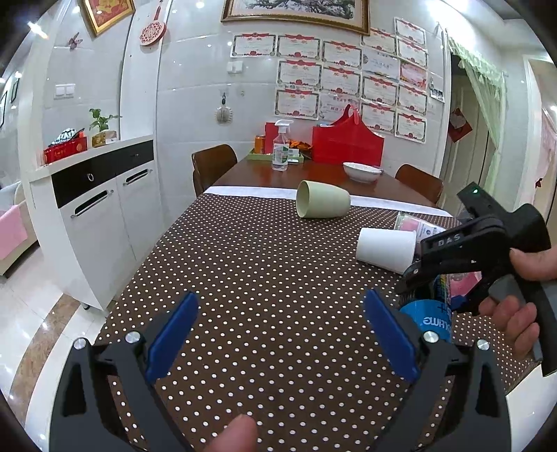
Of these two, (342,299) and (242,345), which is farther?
(342,299)

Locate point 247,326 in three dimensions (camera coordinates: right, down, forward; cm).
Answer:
(-3.5, 9.9, 20.9)

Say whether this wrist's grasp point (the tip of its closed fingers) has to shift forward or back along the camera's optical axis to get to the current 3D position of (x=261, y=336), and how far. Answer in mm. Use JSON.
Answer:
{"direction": "forward", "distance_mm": 70}

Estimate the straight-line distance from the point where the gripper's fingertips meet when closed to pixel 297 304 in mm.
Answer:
127

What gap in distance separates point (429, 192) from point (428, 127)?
0.702 meters

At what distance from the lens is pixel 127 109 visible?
3.509 feet

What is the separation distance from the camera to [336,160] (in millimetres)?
1144

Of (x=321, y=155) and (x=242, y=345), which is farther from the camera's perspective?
(x=321, y=155)

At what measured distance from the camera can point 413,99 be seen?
107.7 centimetres

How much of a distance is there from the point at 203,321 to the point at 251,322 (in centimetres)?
5.2

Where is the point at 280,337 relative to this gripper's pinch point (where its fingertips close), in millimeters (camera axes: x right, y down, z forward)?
(0, 73, 70)

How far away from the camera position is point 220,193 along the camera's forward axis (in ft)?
1.843

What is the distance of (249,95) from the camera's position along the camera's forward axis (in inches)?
44.52

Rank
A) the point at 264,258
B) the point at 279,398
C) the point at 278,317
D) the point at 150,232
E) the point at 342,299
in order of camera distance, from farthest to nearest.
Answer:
the point at 150,232, the point at 264,258, the point at 342,299, the point at 278,317, the point at 279,398

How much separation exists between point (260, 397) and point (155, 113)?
163.4 centimetres

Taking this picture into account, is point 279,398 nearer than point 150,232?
Yes

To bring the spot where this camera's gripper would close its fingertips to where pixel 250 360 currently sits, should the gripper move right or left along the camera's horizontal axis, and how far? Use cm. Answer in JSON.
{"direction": "left", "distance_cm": 2.8}

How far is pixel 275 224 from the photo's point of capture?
424mm

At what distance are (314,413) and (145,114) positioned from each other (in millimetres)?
1702

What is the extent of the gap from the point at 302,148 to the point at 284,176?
1.672 ft

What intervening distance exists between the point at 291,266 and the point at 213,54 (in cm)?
144.2

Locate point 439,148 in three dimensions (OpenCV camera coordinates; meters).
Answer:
(1.244, -0.655, 1.233)

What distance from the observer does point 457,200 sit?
175.9cm

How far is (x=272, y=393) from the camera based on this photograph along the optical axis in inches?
5.70

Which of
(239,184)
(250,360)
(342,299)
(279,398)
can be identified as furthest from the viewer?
(239,184)

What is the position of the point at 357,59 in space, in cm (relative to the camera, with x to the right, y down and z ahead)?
(49.9, -112.0, 98.1)

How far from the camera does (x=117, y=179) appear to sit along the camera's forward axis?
907 mm
